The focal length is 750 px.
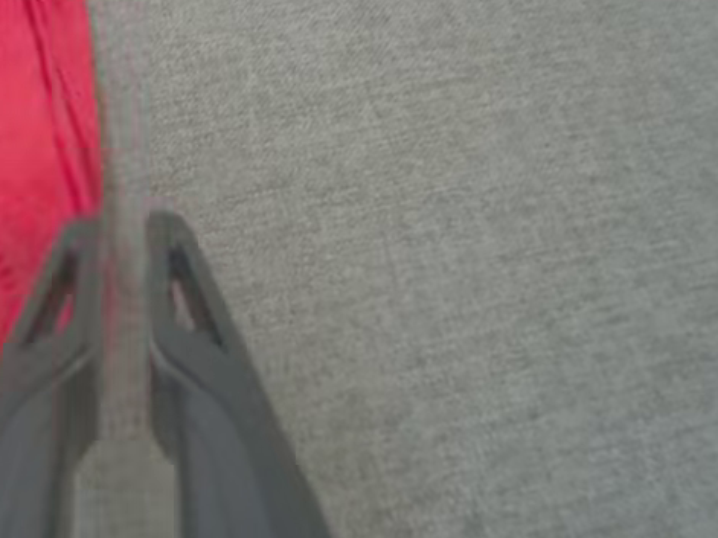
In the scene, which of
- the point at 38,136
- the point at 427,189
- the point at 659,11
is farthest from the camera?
the point at 659,11

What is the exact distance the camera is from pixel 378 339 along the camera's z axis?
0.126 metres

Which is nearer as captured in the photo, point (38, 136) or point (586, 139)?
point (38, 136)

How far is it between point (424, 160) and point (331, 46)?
0.030 m

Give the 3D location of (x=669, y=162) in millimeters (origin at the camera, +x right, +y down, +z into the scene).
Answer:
(51, -19, 145)

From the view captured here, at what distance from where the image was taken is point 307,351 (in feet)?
0.405

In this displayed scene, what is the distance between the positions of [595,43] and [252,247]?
7.7 cm

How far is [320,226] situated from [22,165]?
0.051 meters

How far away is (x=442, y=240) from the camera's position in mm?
134

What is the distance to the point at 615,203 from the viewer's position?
14.0cm

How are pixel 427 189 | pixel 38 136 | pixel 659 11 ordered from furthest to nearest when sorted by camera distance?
pixel 659 11
pixel 427 189
pixel 38 136

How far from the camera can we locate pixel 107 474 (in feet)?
0.365

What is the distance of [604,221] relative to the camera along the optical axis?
0.139m

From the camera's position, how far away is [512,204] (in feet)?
0.452

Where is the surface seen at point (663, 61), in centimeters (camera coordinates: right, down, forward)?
(5.4, -3.8, 15.4)

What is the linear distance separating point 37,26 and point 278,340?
0.071 metres

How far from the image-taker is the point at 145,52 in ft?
0.463

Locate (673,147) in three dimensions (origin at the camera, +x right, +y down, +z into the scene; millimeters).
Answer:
(52, -21, 146)

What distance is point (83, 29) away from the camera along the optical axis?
13.6 cm

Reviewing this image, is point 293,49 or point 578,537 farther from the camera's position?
point 293,49

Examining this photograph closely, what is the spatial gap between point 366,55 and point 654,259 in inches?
2.36
